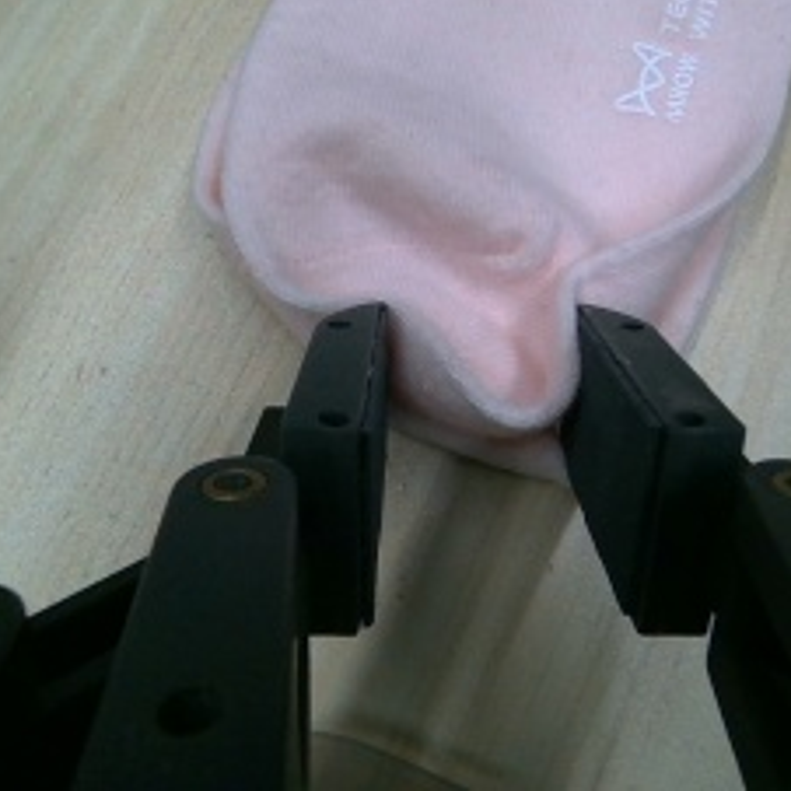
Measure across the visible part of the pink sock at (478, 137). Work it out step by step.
Actual size ~ 7.3 cm
Endpoints: (254, 46), (727, 239)
Apparent size = sqrt((727 - 254)**2 + (239 - 46)**2) = 511 px
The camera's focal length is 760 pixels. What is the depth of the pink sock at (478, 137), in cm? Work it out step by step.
Distance from the camera = focal length * actual size / apparent size = 760 * 7.3 / 511 = 10.9 cm
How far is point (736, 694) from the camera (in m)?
0.070
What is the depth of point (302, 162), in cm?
10.3
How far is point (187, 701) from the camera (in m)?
0.050
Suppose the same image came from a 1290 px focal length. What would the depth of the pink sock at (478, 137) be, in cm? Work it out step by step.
Distance from the camera = focal length * actual size / apparent size = 1290 * 7.3 / 511 = 18.4 cm
